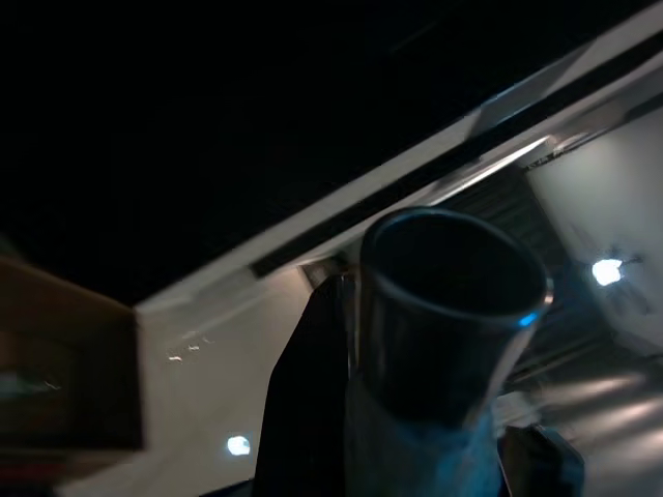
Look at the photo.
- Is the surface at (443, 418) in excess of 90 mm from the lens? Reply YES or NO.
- NO
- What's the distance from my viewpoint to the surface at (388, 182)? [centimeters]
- 91 cm
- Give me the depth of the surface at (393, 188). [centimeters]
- 96 cm
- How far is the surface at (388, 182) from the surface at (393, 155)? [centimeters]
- 14 cm
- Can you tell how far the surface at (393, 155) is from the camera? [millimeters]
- 777 mm
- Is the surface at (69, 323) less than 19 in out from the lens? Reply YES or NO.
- NO
